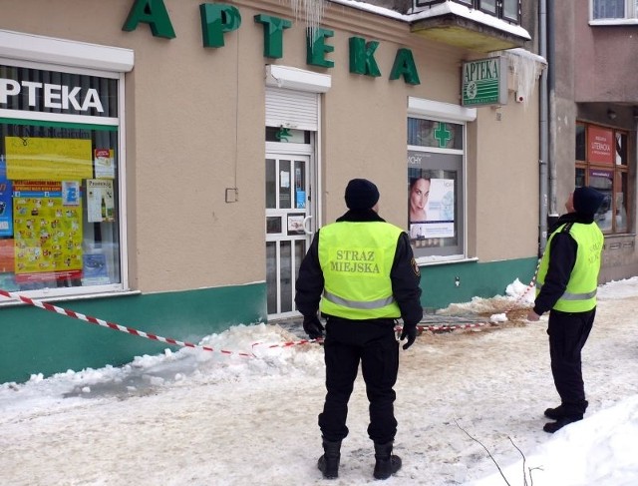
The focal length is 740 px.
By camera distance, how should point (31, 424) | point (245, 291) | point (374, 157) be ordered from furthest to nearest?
point (374, 157), point (245, 291), point (31, 424)

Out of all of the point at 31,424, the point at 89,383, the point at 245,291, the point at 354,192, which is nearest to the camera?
the point at 354,192

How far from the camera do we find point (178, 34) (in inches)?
304

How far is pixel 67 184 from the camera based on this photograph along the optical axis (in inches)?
286

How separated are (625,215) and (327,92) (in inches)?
386

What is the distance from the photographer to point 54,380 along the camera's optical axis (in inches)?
265

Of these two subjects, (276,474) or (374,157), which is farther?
(374,157)

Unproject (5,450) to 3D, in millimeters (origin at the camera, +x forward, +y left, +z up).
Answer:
(5125, 2168, -1434)

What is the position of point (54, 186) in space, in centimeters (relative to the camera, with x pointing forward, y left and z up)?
(716, 256, 55)

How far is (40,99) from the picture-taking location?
23.0 feet

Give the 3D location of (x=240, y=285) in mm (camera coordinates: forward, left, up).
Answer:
(8430, 890, -488)

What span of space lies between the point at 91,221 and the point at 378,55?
4.73m

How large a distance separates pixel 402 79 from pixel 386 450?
6.99 metres

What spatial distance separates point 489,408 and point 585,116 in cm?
1028

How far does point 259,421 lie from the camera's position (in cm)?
578

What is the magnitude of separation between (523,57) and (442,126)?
229cm

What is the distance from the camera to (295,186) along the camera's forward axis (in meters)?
9.45

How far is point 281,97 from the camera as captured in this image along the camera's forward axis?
9.02 meters

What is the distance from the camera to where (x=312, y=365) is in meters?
7.40

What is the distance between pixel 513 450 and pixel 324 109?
17.9 ft

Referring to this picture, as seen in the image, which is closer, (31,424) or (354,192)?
(354,192)

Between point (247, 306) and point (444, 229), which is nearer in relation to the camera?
point (247, 306)

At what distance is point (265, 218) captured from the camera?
345 inches
